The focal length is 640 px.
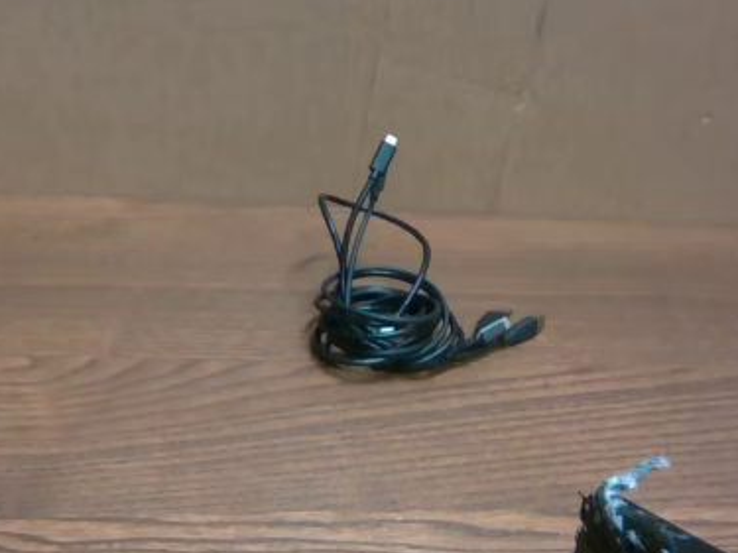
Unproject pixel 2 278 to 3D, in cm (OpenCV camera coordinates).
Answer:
(-26.5, 0.1, 43.0)

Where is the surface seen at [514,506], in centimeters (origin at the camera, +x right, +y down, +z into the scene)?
(7.2, 11.6, 33.2)

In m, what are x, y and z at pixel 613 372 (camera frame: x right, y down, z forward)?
(0.161, 0.065, 0.455)

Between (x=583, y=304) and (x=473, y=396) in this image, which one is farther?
(x=583, y=304)

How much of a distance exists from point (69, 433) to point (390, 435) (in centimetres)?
17.4

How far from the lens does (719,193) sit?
28.59 inches

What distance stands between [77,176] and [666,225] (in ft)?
1.963

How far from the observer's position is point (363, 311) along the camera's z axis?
1.330 ft

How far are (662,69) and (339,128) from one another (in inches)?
12.13

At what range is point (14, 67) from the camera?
508 millimetres

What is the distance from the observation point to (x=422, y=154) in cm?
63.0

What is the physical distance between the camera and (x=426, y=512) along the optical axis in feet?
1.038

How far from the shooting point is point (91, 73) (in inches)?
20.70

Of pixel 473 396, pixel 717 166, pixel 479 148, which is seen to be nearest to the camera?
pixel 473 396

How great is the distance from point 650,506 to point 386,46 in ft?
1.360

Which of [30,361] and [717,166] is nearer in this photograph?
[30,361]

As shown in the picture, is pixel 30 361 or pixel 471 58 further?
pixel 471 58

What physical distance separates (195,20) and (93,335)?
290 millimetres

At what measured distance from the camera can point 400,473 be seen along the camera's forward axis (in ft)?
1.106

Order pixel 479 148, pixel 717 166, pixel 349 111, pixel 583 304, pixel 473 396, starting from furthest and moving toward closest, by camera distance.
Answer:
pixel 717 166, pixel 479 148, pixel 349 111, pixel 583 304, pixel 473 396

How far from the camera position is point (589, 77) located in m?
0.633

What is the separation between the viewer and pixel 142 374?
1.203ft

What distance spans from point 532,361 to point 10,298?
1.184 feet
